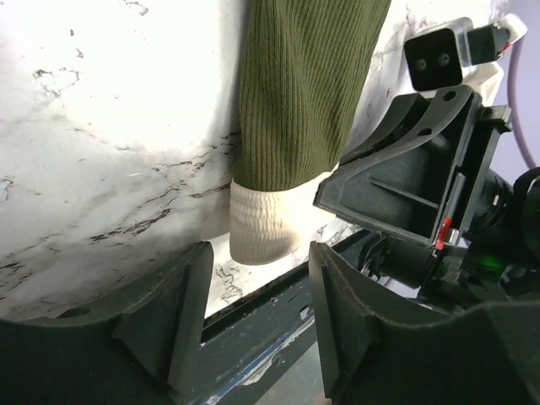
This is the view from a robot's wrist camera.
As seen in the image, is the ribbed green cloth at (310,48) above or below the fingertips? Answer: above
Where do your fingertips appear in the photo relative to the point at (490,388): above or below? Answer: above
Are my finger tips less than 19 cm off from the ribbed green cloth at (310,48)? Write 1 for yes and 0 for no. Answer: 1
